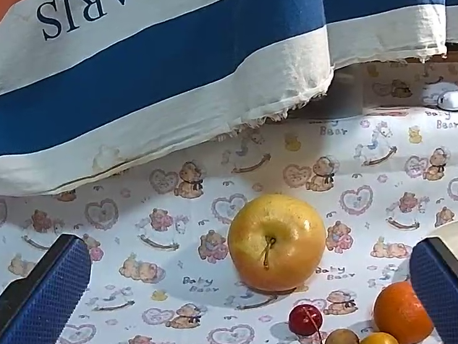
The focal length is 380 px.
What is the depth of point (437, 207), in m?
0.392
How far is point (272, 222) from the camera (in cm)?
31.9
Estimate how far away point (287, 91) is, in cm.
27.4
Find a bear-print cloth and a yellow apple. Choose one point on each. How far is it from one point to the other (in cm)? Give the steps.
Bear-print cloth: at (164, 310), depth: about 30.5 cm
Yellow apple: at (278, 232), depth: about 31.7 cm
Offset in the image plane: about 12.4 cm
Depth offset = 31.7 - 30.5 = 1.2 cm
Distance = sqrt(offset in the image plane^2 + depth offset^2) = sqrt(12.4^2 + 1.2^2) = 12.5 cm
